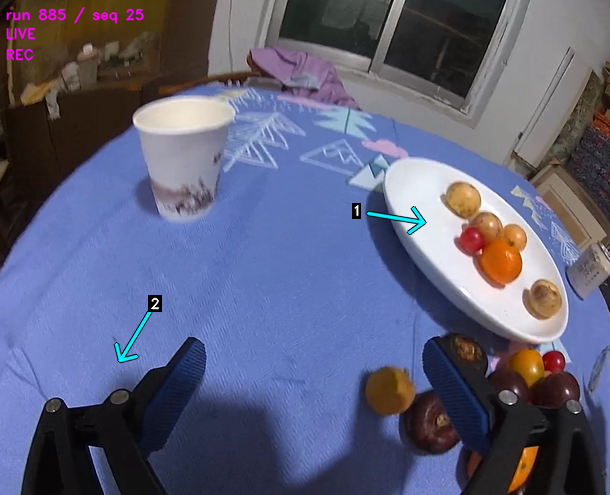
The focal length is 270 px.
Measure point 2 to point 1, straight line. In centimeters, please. 28.2 centimetres.
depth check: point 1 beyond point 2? Yep.
